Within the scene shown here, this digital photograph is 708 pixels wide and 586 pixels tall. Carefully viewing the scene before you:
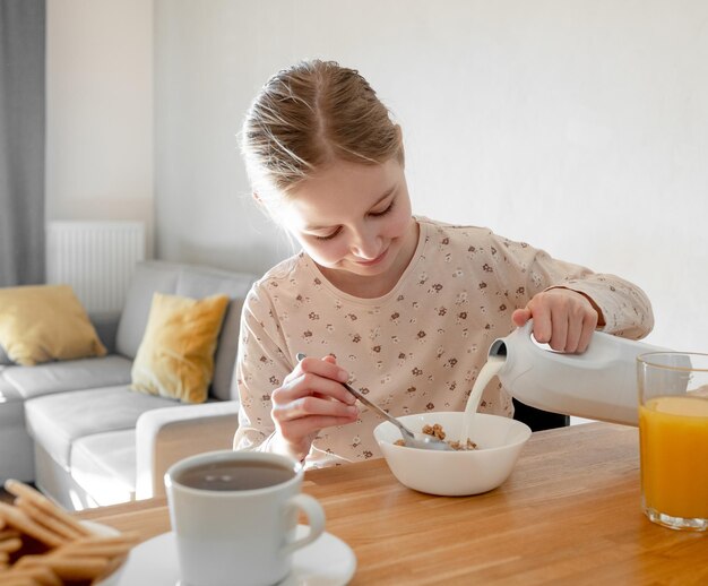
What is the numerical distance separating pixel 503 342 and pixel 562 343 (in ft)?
0.22

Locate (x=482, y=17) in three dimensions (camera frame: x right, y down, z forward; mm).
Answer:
(364, -781, 2496)

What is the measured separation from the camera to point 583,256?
221cm

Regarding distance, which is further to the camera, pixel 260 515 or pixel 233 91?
pixel 233 91

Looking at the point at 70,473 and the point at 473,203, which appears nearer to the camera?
the point at 473,203

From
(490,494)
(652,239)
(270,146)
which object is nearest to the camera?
(490,494)

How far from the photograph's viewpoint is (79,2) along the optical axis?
191 inches

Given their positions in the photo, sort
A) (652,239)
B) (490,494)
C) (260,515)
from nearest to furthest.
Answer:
(260,515) → (490,494) → (652,239)

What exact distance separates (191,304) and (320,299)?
2.17 metres

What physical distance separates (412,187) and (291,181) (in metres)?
1.66

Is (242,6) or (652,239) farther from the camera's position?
(242,6)

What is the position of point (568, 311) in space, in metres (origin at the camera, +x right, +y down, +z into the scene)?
(0.25, 0.02, 1.01)

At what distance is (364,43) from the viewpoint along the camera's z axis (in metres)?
3.08

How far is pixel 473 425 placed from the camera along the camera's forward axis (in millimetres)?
1037

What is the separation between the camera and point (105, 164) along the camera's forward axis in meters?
5.02

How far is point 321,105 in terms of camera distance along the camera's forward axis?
127 cm

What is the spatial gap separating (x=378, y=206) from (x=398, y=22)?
1.84m

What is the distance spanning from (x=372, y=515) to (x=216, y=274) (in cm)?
304

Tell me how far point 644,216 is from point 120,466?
1698 millimetres

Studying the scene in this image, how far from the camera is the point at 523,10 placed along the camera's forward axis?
2.35m

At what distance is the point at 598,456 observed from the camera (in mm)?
1050

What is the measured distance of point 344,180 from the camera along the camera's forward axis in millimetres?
1198

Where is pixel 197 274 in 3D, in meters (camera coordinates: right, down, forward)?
(-0.70, -0.08, 3.91)
